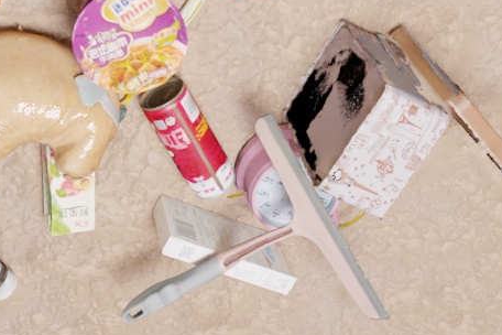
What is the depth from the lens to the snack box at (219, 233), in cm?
112.6
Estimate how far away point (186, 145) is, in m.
1.060
